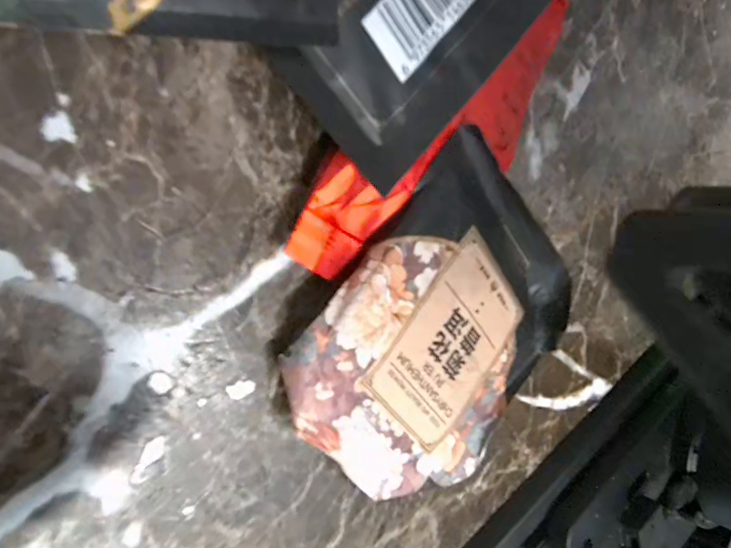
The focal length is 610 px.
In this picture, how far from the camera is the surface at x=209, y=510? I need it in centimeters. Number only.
14.5
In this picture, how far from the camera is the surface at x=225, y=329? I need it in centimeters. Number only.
14.2
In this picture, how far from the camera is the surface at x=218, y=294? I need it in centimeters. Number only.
14.0
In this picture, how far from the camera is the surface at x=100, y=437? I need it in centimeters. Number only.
12.7
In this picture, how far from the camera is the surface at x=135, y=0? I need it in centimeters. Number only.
11.5
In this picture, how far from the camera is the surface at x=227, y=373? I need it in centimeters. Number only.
14.3
